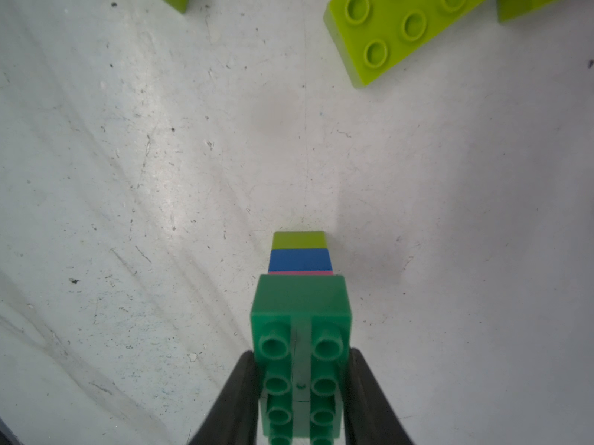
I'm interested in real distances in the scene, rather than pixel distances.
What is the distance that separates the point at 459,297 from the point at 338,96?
0.500 feet

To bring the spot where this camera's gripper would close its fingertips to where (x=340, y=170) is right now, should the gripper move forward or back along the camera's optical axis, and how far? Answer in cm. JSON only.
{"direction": "forward", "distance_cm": 4.3}

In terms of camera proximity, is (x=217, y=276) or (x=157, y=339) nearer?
(x=217, y=276)

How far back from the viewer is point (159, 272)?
0.165 metres

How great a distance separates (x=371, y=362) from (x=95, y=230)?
21.5 centimetres

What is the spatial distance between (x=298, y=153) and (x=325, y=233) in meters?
0.048

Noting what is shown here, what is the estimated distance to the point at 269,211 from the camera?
0.148m

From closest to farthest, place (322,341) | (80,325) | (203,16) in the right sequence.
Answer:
(322,341) → (203,16) → (80,325)

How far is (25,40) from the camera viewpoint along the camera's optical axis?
4.48 inches

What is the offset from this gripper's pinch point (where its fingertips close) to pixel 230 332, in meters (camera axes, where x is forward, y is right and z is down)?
(0.092, -0.051, 0.026)

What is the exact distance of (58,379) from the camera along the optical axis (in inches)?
8.14

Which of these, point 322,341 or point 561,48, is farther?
point 561,48

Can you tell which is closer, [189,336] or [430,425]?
[189,336]

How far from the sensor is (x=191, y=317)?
0.181 metres

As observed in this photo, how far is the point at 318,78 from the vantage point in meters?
0.120

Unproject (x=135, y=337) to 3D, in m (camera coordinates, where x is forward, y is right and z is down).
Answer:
(0.188, -0.121, 0.081)

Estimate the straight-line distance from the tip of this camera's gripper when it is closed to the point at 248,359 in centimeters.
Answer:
2.2

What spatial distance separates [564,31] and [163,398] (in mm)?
344

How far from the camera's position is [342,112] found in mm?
126

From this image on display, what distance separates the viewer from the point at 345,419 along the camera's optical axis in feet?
0.277

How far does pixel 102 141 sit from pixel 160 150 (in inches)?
1.16

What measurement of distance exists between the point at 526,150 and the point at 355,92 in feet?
0.330

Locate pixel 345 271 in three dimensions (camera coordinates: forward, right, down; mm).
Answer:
(165, 32, 30)

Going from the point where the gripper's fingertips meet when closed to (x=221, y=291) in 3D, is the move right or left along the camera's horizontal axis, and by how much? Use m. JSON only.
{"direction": "left", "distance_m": 0.053}

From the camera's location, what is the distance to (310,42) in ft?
0.375

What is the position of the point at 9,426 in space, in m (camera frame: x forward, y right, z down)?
(0.233, -0.266, 0.176)

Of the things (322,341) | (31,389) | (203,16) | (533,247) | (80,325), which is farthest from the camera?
(31,389)
